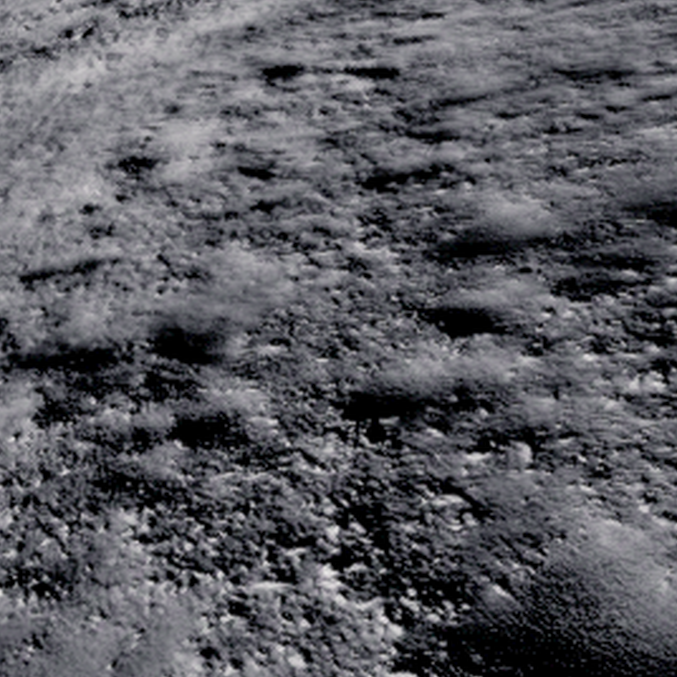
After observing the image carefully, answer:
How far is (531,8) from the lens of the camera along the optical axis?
40.2 ft

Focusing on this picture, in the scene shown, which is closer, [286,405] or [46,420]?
[286,405]

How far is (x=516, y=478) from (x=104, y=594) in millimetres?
2300

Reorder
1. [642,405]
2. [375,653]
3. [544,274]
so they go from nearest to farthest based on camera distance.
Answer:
[375,653], [642,405], [544,274]

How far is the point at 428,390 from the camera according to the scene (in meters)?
5.08

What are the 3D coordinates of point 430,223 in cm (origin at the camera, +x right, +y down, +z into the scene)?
(82, -98, 742)

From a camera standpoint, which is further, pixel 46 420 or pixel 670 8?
pixel 670 8

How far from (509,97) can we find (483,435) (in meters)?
6.25

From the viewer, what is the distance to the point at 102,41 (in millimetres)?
20257

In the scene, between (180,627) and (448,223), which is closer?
(180,627)

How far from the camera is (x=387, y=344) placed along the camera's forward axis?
18.8 feet

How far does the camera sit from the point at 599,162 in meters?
7.42

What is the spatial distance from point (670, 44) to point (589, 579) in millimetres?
7974

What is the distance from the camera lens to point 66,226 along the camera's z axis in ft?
35.0

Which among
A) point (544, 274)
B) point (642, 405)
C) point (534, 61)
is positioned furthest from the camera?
point (534, 61)

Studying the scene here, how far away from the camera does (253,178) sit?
10.0m

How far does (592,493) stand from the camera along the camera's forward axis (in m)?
3.85

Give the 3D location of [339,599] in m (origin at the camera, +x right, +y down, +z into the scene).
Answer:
(0.00, 1.25, 3.72)

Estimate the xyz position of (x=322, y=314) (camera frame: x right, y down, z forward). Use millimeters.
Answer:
(-134, -156, 6495)

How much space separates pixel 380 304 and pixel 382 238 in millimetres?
1284

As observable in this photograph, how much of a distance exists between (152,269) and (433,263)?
3269mm

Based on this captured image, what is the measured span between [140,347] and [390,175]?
3.32 metres

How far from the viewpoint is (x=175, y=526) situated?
4.62m
